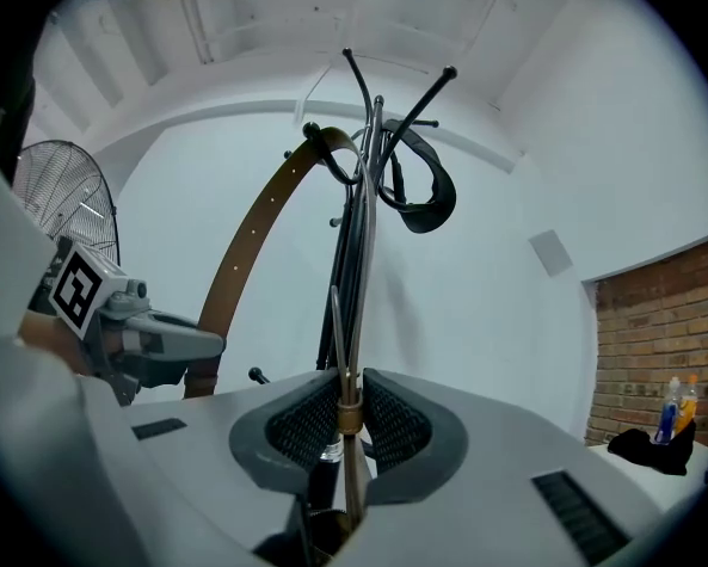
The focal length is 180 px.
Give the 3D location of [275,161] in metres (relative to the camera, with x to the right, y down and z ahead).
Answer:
(-0.316, -0.490, 0.605)

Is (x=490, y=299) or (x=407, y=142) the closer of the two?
(x=407, y=142)

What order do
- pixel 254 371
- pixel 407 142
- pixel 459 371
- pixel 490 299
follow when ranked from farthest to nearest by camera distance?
pixel 490 299
pixel 459 371
pixel 407 142
pixel 254 371

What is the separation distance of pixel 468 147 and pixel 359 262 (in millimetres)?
1086

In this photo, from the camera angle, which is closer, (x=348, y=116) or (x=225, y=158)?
(x=225, y=158)

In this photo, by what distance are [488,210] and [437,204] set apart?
2.104 feet

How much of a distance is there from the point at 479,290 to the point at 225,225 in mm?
942

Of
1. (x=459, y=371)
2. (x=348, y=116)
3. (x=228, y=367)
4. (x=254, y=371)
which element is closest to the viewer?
(x=254, y=371)

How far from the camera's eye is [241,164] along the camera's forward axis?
59.1 cm

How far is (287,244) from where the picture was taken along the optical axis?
543mm

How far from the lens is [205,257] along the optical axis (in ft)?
1.660

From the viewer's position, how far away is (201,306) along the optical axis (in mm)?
475

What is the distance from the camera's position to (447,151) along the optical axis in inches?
28.86

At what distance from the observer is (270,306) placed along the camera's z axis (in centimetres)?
50.1

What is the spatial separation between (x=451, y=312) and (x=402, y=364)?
9.33 inches

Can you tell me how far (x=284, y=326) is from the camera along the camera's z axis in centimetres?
49.4

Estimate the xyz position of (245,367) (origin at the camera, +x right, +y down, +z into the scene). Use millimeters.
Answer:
(-318, 248, 456)

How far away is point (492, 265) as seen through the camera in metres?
0.617

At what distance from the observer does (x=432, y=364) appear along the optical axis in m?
0.514

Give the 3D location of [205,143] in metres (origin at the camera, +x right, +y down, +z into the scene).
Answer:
(-0.741, -0.698, 0.602)

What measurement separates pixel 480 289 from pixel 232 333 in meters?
0.848

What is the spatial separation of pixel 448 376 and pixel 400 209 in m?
0.533

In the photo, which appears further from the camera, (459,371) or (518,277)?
(518,277)
